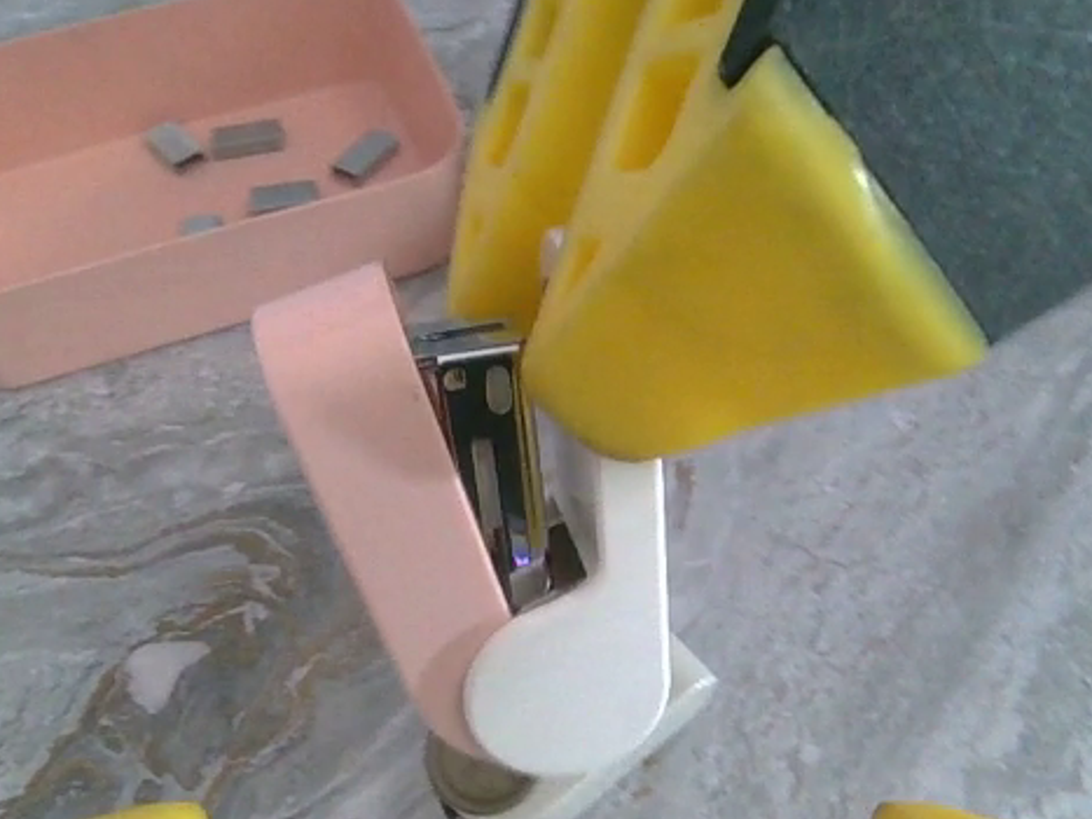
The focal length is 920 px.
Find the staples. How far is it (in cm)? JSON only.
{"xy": [249, 141], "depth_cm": 34.7}
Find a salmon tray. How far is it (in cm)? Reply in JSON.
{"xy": [118, 326], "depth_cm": 28.4}
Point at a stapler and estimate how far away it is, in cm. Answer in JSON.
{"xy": [548, 628], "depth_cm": 10.6}
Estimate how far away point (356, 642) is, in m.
0.241
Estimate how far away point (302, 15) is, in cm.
34.7
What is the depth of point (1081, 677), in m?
0.225
